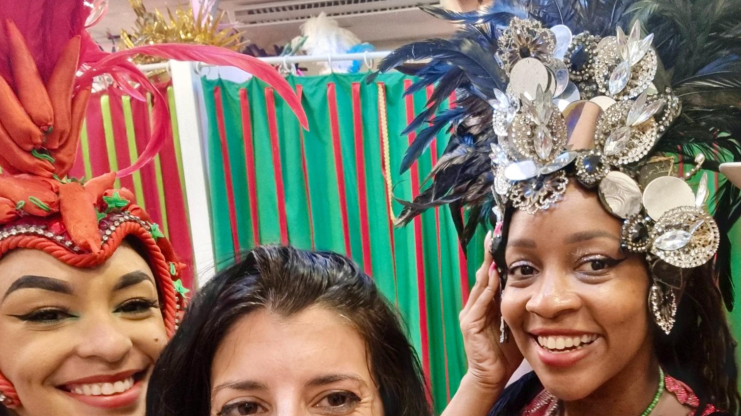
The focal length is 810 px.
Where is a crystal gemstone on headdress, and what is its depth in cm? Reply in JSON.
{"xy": [685, 237], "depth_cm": 88.4}
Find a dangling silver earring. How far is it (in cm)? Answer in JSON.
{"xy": [664, 292], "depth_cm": 92.1}
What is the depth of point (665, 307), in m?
0.922
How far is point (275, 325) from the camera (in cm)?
75.7
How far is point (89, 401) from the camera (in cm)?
94.6
